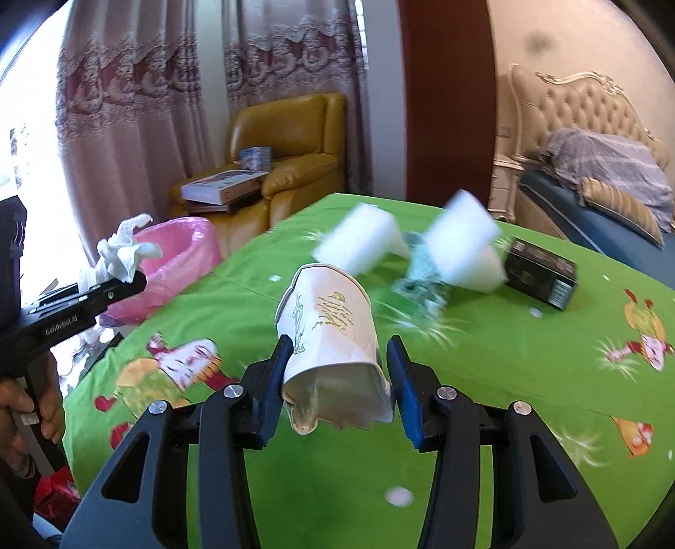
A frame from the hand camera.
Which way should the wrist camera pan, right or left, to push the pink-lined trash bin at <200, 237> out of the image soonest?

right

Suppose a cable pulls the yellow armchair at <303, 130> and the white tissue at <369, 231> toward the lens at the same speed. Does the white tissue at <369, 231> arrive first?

yes

